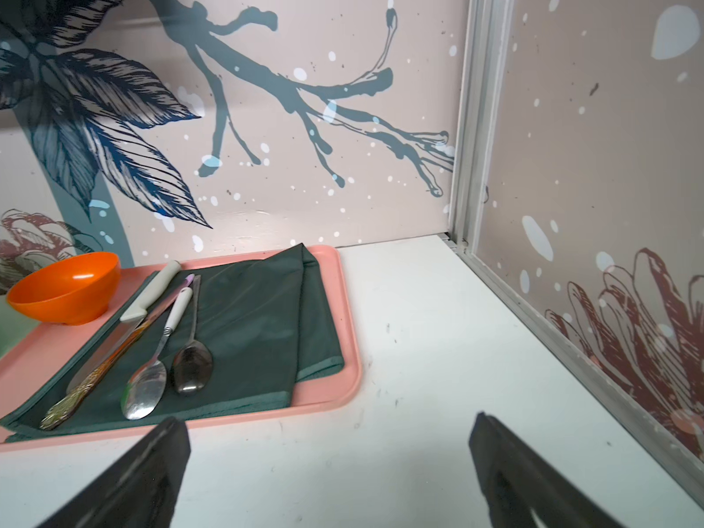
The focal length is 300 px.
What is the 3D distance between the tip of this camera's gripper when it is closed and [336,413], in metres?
0.17

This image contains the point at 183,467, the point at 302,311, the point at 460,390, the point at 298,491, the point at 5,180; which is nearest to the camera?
the point at 183,467

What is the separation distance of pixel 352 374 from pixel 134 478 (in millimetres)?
214

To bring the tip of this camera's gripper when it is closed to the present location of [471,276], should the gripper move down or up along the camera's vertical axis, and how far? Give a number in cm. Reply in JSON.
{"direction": "up", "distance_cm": 3.4}

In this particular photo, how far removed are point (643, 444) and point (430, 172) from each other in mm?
411

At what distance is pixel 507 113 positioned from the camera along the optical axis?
1.379ft

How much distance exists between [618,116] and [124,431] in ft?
1.62

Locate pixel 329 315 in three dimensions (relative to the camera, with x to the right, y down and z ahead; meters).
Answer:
(-0.026, 0.053, 0.330)

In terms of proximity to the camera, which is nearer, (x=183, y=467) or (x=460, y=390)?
(x=183, y=467)

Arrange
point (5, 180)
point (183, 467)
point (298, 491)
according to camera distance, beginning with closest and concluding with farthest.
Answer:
point (183, 467)
point (298, 491)
point (5, 180)

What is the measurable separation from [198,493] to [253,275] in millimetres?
243

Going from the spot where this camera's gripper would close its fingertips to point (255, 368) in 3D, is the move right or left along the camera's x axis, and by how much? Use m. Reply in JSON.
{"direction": "left", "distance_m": 0.083}

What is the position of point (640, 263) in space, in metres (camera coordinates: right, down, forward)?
(0.252, 0.000, 0.283)

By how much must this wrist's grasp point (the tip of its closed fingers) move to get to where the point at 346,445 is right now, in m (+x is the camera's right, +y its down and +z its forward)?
(0.002, 0.078, 0.130)

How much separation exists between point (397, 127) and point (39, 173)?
0.57 m

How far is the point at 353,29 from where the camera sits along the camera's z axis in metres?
0.42

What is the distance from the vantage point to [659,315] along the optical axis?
0.27 meters

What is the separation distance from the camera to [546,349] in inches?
11.78

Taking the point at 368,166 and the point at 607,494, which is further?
the point at 368,166

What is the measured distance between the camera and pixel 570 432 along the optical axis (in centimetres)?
23.3

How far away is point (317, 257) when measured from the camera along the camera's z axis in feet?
1.47

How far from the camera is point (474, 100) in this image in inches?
17.67

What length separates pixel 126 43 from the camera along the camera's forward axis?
0.37m

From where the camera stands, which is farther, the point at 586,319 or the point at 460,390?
the point at 586,319

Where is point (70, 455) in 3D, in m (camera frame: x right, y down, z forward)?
(-0.225, 0.142, 0.218)

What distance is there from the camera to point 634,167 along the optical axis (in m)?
0.28

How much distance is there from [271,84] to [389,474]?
46.8cm
